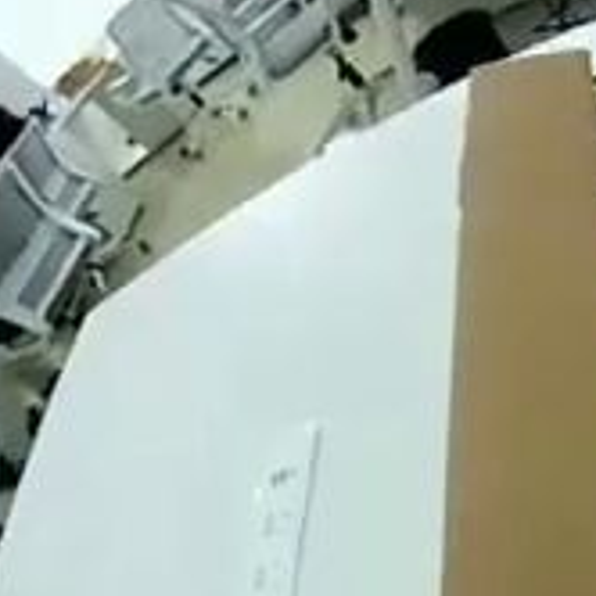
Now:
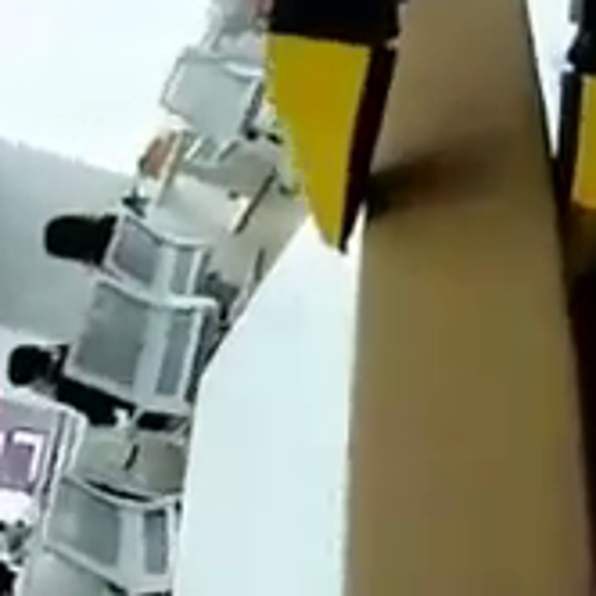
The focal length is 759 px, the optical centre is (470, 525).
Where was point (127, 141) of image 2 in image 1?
[57, 53]
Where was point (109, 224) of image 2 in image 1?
[17, 126]
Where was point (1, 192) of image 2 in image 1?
out of view
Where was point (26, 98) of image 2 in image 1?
out of view
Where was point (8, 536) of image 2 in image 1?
out of view
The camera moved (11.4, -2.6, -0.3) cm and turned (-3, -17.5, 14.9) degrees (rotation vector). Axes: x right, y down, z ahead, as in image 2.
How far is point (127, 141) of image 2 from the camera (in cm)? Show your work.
Match in image 1: (57, 53)
Lens distortion: too large to triangulate
Estimated depth ≈ 425.1 cm
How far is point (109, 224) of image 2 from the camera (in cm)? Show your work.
Match in image 1: (17, 126)
Lens distortion: too large to triangulate
Estimated depth ≈ 307.2 cm
